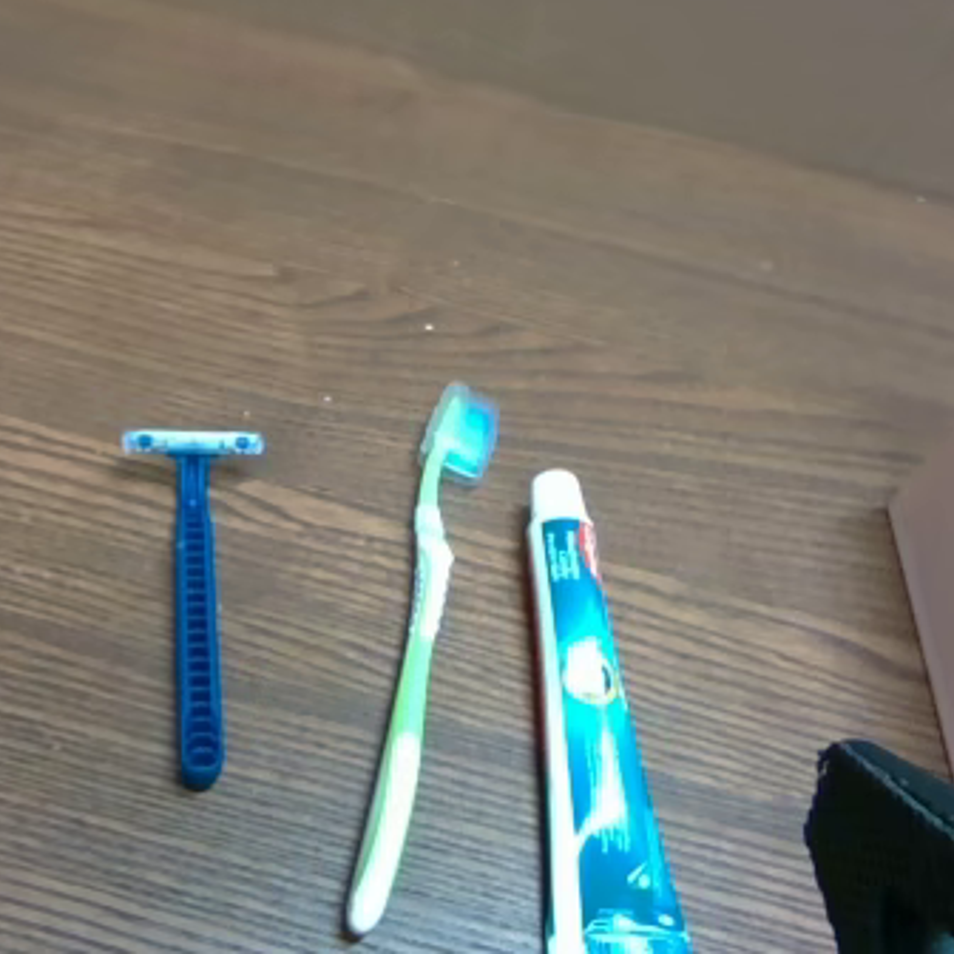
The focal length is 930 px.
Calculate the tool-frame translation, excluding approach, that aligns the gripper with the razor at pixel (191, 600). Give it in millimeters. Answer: left: 49 mm, then down: 83 mm
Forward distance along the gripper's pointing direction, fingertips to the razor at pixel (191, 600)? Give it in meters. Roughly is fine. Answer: 0.15 m
